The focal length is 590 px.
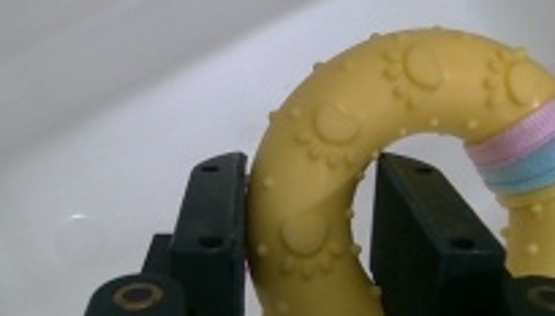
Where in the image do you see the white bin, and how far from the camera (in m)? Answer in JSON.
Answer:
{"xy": [17, 6], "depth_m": 0.206}

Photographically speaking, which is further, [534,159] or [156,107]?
[156,107]

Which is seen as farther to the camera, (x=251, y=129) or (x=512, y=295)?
(x=251, y=129)

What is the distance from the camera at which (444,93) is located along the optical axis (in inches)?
3.46

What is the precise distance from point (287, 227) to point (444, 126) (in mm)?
29

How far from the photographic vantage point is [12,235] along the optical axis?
217 millimetres

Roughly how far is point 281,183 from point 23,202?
6.51 inches

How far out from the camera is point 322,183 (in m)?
0.086

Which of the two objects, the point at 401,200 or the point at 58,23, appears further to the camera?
the point at 58,23

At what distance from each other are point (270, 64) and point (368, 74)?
0.160 meters

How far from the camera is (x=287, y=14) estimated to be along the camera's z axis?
0.250 m

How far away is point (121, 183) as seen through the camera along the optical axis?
227 mm

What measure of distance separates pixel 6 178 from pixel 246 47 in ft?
0.352

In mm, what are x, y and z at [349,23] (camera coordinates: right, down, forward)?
(30, -57, 254)

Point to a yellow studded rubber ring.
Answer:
(316, 238)

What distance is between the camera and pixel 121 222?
224mm

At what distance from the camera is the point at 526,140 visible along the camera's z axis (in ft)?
0.290

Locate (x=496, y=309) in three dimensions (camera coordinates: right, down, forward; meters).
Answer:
(0.026, 0.018, 0.072)

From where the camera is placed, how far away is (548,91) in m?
0.089
